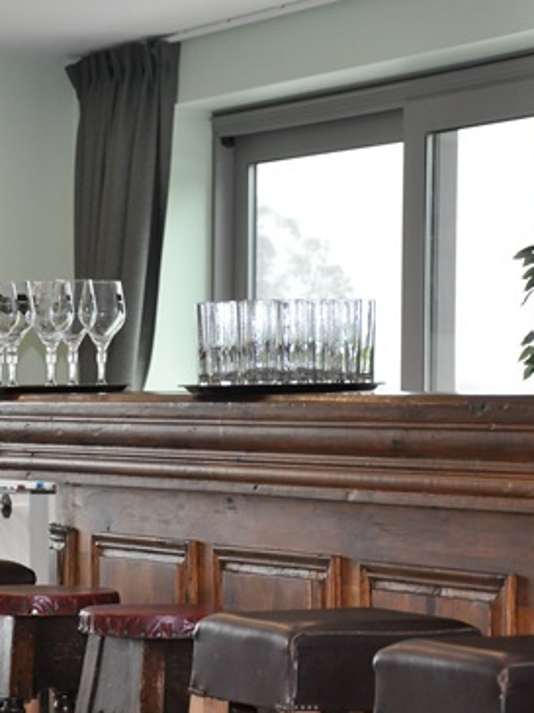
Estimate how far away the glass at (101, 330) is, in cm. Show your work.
Endpoints: (101, 279), (101, 385)
Actual span ≈ 21.6 cm
Span in pixels = 385 − 279 = 106 px
Focal length ≈ 2750 px
Depth = focal length × actual span ÷ span in pixels = 2750 × 21.6 ÷ 106 = 560.4 cm
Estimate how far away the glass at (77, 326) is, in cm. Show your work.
Endpoints: (80, 279), (75, 385)
Actual span ≈ 21.9 cm
Span in pixels = √((80 − 75)² + (385 − 279)²) = 106 px
Depth = focal length × actual span ÷ span in pixels = 2750 × 21.9 ÷ 106 = 568.2 cm
